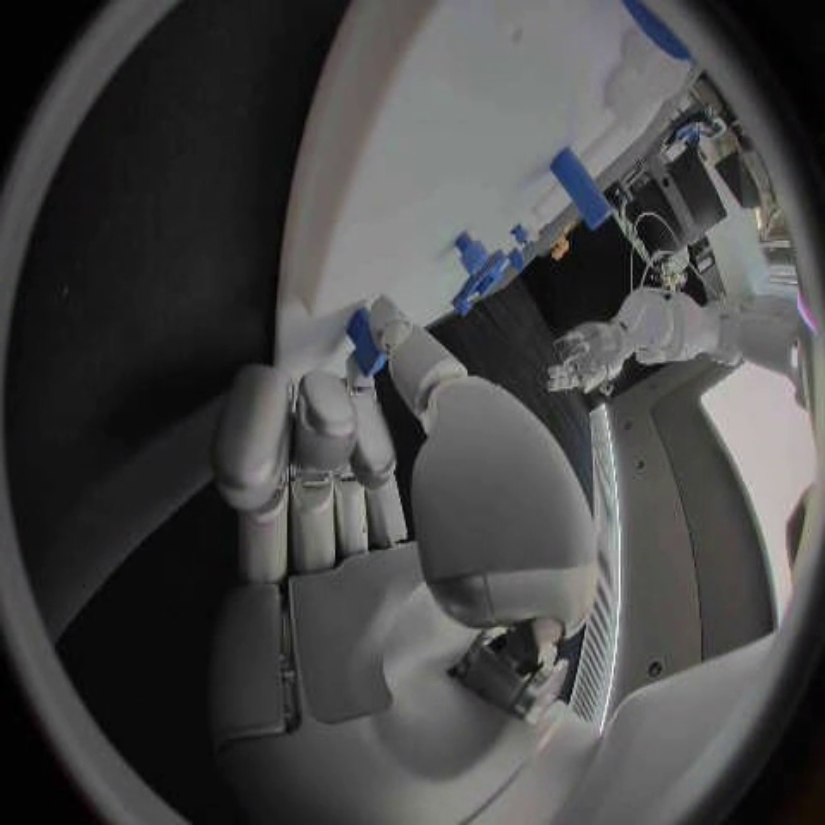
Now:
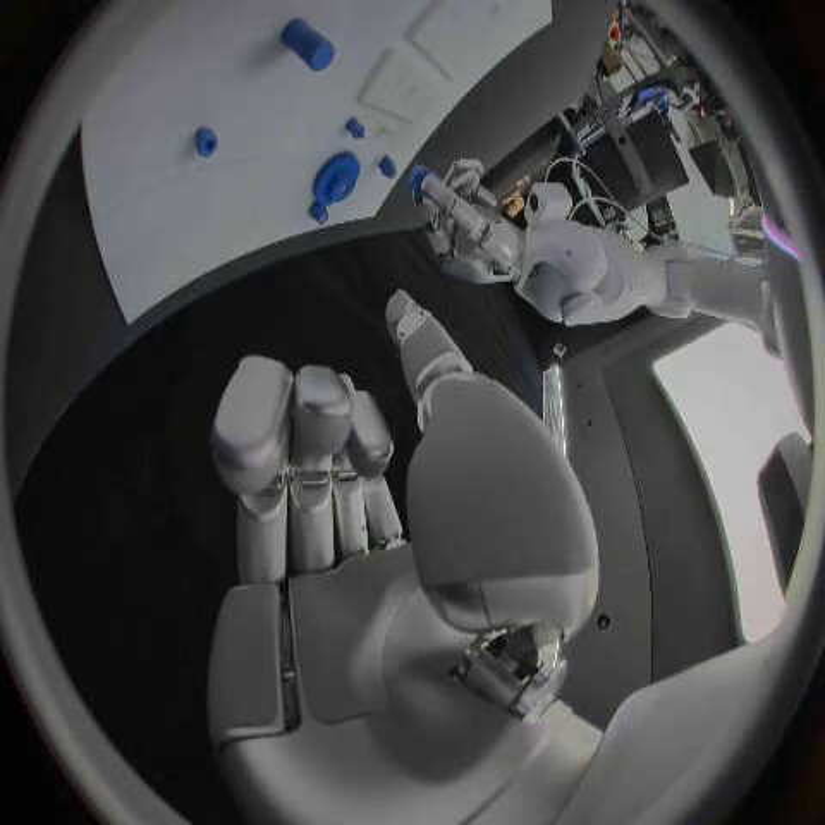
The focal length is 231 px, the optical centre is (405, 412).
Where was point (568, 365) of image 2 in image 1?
[615, 403]
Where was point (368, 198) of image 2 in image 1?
hidden
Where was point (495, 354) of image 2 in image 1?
[548, 400]
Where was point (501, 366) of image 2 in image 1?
[553, 412]
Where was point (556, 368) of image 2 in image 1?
[603, 407]
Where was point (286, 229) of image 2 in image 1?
[427, 319]
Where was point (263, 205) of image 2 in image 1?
[427, 302]
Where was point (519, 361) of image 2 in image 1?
[569, 404]
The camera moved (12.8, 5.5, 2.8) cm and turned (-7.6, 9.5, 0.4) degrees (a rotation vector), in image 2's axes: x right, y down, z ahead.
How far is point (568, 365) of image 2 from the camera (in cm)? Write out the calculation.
In image 1: (615, 403)
Lens distortion: too large to triangulate
Depth by eye ≈ 235.1 cm
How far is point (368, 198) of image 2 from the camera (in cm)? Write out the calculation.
In image 1: hidden, so can't triangulate
Depth by eye ≈ 30.3 cm
